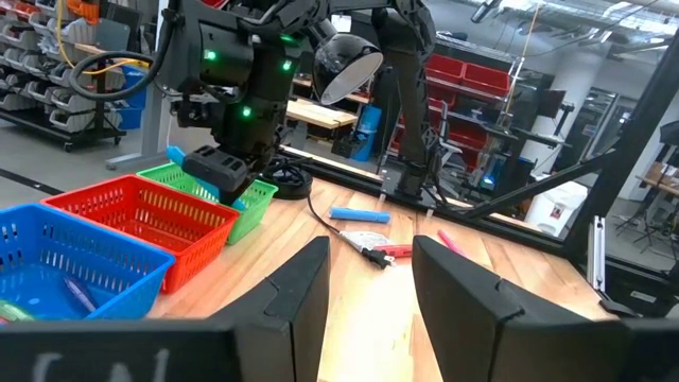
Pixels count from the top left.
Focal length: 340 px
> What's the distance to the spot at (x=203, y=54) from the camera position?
About 0.281 meters.
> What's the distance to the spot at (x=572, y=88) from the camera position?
About 4.095 meters.
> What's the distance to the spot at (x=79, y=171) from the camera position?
About 2.301 meters.
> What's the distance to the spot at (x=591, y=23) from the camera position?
About 4.119 meters.
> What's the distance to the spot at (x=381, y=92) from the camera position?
About 4.599 meters.
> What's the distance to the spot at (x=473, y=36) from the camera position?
About 4.444 meters.
